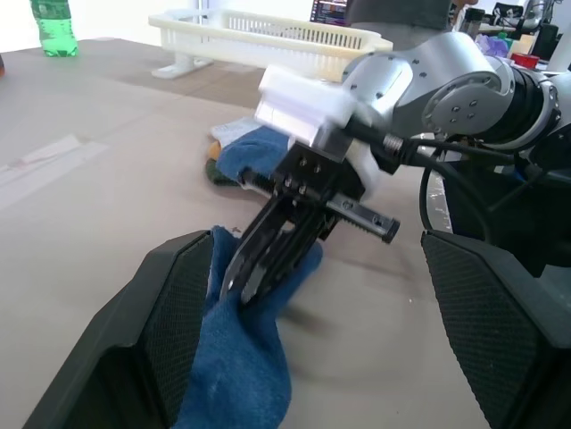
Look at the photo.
- direct distance the surface at (x=317, y=406)–the surface at (x=475, y=195): 6.4 in
- point-to-point distance the surface at (x=284, y=382)–the surface at (x=169, y=402): 4.1 in
- the surface at (x=138, y=146) camera distance: 14.8 in
- 3D dist the surface at (x=138, y=146) to the surface at (x=73, y=196): 4.2 in
- the surface at (x=284, y=382) camera depth: 6.4 in
- camera-nearest of the surface at (x=73, y=196) and the surface at (x=159, y=312): the surface at (x=159, y=312)
